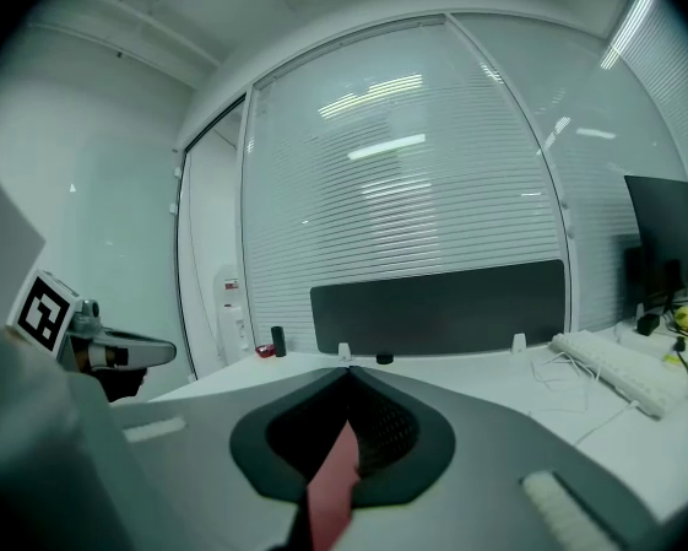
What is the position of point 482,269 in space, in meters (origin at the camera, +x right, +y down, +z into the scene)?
(0.369, -0.017, 0.427)

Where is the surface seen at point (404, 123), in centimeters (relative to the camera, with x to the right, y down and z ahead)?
(20.5, -53.2, 52.6)

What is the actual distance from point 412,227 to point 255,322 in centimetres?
76.4

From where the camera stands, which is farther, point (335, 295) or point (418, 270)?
point (335, 295)

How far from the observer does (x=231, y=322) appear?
175.1 cm

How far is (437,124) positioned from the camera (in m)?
0.482

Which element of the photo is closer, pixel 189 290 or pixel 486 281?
pixel 486 281

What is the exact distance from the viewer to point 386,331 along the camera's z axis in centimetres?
53.8

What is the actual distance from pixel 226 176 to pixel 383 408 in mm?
2776

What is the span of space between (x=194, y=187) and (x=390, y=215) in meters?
2.223

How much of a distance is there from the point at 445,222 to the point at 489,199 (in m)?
0.156

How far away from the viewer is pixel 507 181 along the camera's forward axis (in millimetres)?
412

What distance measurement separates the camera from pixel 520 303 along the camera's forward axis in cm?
38.5

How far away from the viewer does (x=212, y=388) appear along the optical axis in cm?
43.2

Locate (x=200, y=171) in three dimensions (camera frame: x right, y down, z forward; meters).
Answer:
(-1.642, -1.191, 1.669)

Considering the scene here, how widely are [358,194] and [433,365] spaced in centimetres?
57.5

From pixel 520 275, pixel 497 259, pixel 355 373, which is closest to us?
pixel 355 373

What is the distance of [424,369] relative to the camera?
1.444 ft

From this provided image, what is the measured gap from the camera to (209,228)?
1.800 m

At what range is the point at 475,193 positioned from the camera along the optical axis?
17.92 inches

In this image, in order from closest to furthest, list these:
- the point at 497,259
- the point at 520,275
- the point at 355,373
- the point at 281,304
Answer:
the point at 355,373
the point at 520,275
the point at 497,259
the point at 281,304

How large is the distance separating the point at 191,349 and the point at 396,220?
1825 mm

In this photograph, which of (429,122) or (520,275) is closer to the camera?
(520,275)
